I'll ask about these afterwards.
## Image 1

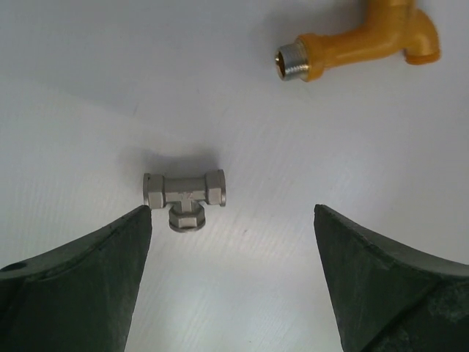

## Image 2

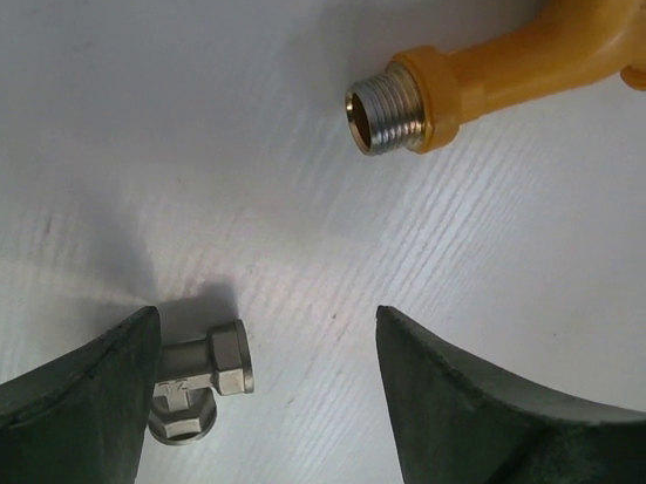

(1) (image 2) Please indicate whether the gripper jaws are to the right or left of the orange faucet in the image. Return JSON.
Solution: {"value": "left"}
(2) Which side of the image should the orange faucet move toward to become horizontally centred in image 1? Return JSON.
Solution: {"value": "left"}
